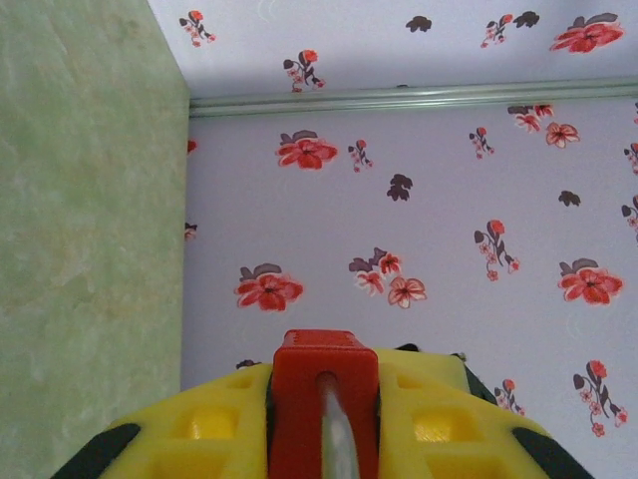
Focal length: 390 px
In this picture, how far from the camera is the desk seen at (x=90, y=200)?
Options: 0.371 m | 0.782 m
0.371 m
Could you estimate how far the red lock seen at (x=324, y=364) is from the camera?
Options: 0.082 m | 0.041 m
0.082 m
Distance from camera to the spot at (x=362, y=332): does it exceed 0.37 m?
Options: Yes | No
Yes
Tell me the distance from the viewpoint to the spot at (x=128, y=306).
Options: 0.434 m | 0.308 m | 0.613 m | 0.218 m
0.434 m
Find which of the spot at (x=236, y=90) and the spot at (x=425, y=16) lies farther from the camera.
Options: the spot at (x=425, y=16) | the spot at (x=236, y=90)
the spot at (x=236, y=90)
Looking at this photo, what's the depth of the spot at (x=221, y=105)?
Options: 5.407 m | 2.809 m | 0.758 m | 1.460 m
0.758 m
